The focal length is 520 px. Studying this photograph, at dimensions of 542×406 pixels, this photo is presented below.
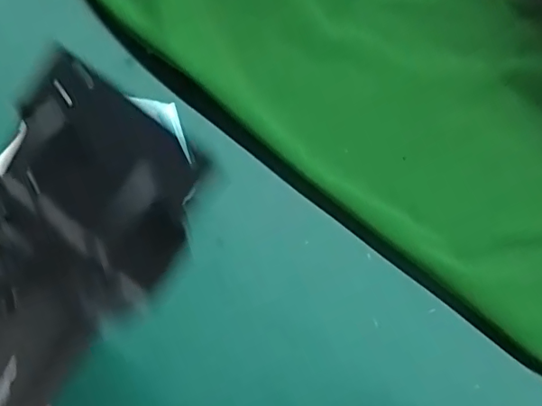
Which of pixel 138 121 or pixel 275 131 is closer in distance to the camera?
pixel 138 121

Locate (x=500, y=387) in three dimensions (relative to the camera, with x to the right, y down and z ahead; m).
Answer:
(0.115, 0.095, 0.280)

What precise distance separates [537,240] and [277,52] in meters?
0.177

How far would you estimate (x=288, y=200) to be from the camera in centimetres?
29.5

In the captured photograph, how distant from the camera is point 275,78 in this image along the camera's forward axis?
31.1cm

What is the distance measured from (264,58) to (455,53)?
12.0 centimetres

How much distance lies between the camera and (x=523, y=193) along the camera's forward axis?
0.321 m

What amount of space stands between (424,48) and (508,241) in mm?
128

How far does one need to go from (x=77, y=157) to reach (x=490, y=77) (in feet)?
0.893

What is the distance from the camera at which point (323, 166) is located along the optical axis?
12.13 inches

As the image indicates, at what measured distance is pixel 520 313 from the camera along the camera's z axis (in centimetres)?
28.6

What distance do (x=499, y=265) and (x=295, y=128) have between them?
0.131 meters

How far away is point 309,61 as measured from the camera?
32.5 centimetres

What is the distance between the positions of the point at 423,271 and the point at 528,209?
74mm

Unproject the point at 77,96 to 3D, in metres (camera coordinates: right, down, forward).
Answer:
(-0.063, -0.034, 0.165)

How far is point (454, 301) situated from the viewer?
0.938ft

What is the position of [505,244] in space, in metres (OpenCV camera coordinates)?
(0.123, 0.024, 0.304)

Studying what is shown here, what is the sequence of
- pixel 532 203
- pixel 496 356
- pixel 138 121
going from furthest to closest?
pixel 532 203
pixel 496 356
pixel 138 121

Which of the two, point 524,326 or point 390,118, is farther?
point 390,118

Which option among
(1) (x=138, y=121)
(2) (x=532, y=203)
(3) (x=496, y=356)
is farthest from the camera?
(2) (x=532, y=203)

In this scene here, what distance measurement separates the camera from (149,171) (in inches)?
6.31

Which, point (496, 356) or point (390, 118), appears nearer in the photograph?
point (496, 356)

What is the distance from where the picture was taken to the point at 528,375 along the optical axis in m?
0.286
